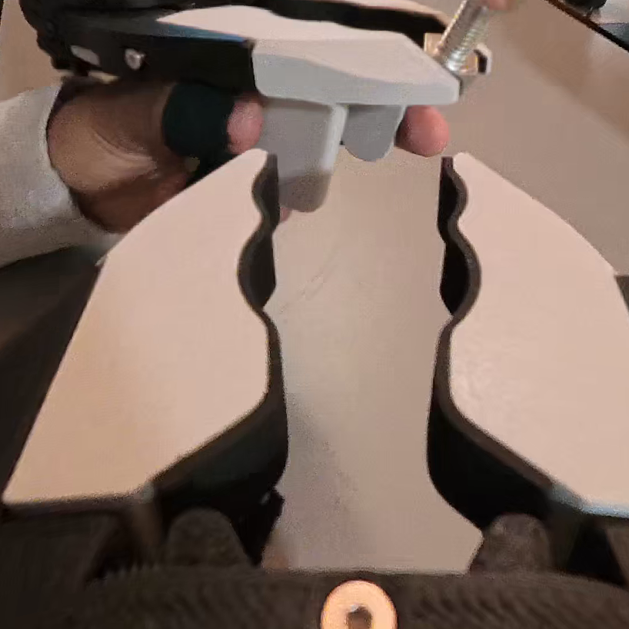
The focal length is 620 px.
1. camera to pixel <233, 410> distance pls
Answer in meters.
0.08 m
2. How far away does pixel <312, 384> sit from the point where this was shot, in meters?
0.27 m
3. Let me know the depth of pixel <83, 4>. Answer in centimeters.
19 cm
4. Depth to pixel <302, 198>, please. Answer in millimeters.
193 mm
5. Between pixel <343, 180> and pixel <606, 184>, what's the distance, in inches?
7 in
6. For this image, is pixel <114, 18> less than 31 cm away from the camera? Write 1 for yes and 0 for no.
1
